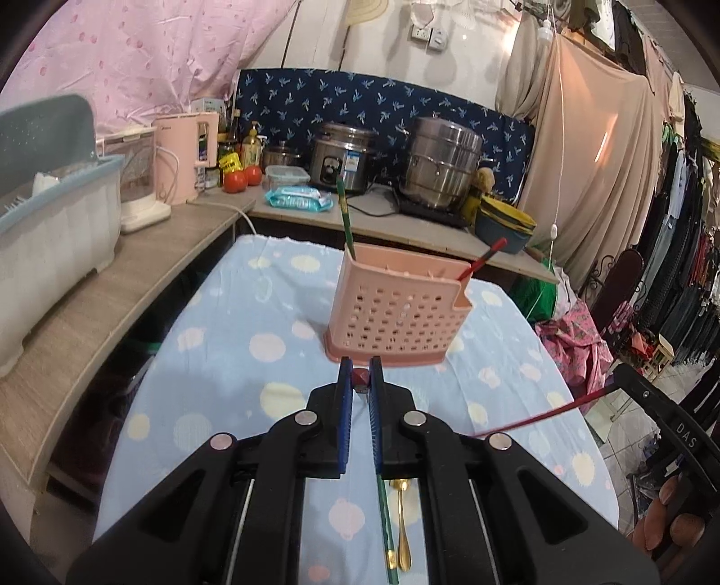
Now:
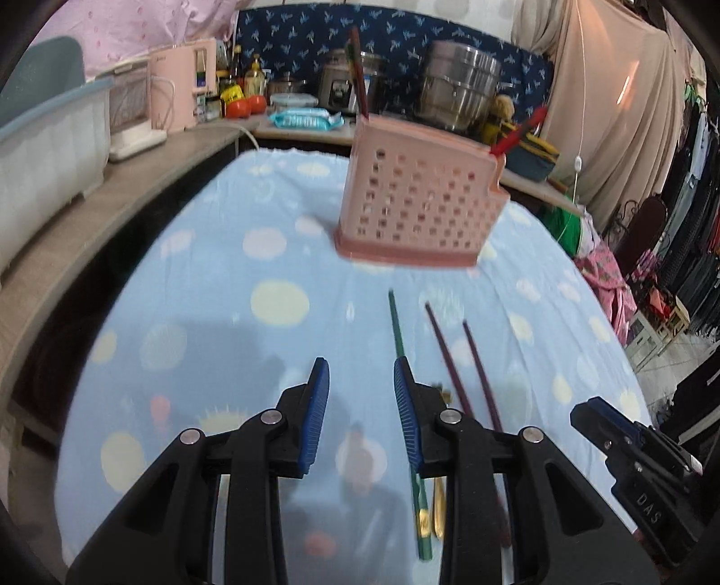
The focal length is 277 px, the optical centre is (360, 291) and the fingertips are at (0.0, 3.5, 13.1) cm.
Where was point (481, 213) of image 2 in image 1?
[447, 323]
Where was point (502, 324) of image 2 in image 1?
[461, 412]
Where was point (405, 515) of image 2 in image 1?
[378, 554]
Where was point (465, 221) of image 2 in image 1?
[433, 331]
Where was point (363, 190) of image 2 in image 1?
[349, 314]
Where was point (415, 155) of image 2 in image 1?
[391, 288]
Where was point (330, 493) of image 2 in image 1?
[327, 533]
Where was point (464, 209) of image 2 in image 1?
[432, 322]
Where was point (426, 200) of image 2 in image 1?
[400, 320]
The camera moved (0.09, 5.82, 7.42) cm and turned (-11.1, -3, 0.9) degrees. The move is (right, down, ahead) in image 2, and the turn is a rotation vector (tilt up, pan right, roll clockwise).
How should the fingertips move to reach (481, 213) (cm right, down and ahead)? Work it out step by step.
In image 1: (447, 323)
Lens distortion: too large to triangulate
Depth by eye ≈ 28.3 cm
Right of the camera ≈ 13.6 cm
Down from the camera ≈ -8.8 cm
Offset = (right, down, depth) − fingertips = (13.6, -8.8, 28.3) − (0.0, 3.5, 13.1) = (13.6, -12.3, 15.2) cm
Is that point where the fingertips would close? no
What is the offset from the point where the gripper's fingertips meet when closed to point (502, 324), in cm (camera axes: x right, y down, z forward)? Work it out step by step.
In image 1: (461, 412)
Lens distortion: large, but it mostly cancels out here
With the camera's turn undone = (461, 412) rotated by (11.1, 3, -0.9) degrees = (472, 353)
Disparity in x = 472 − 502 = -30 px
Pixels from centre = 472 − 360 = 112 px
Depth = (focal length × move right − pixels from centre × move ahead) ÷ disparity = (277 × 0.09 − 112 × 7.42) ÷ (-30) = (24.93 − 831.04) ÷ (-30) = -806.11 ÷ (-30) = 26.9 cm
Right of the camera ≈ 15.3 cm
Down from the camera ≈ 3.5 cm
Offset = (right, down, depth) − fingertips = (15.3, 3.5, 26.9) − (0.0, 3.5, 13.1) = (15.3, 0.0, 13.8) cm
Is that point where the fingertips would close? no
